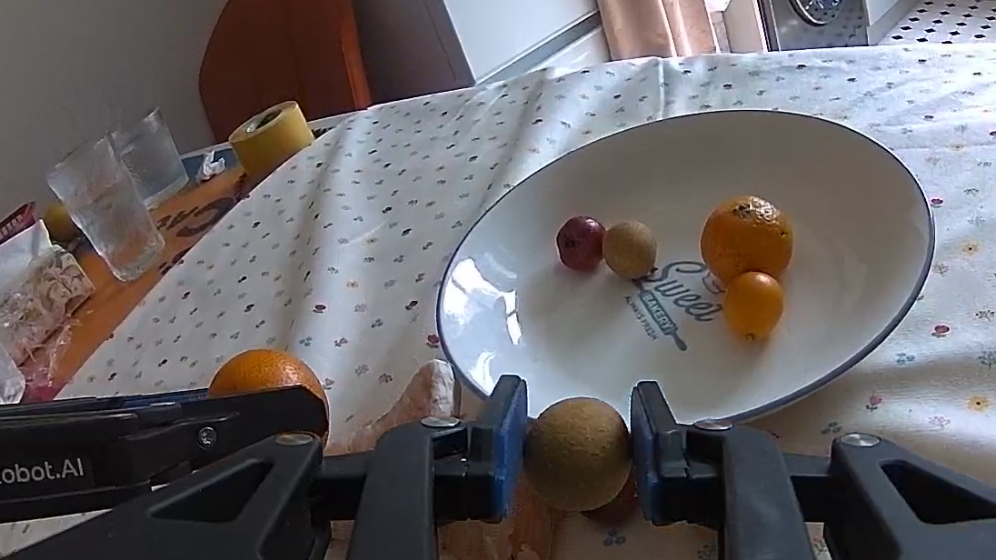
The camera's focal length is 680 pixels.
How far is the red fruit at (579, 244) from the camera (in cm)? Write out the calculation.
Real span: about 2.6 cm
Opposite edges: (578, 270), (582, 215)
Apparent span = sqrt((582 - 578)^2 + (270 - 215)^2) = 55 px
Depth = focal length * real span / apparent span = 680 * 2.6 / 55 = 32.1 cm
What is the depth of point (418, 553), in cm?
6.2
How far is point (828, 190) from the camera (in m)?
0.299
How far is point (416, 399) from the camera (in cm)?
24.0
